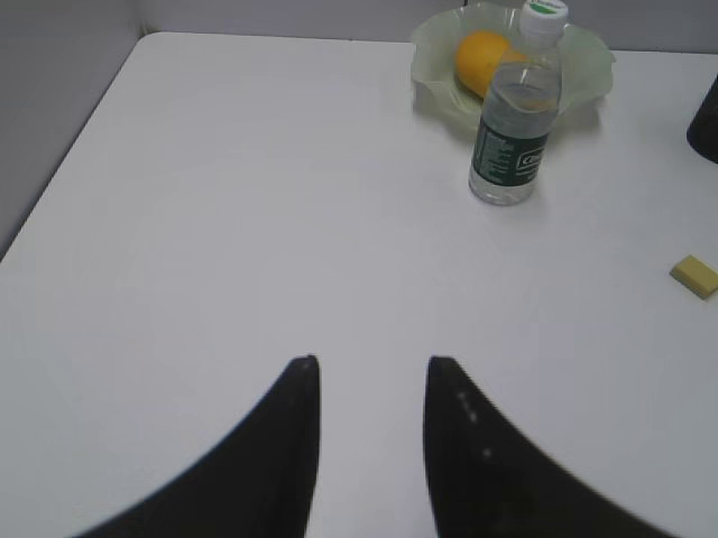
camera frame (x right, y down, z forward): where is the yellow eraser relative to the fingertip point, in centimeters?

(25.8, -1.5, 31.8)

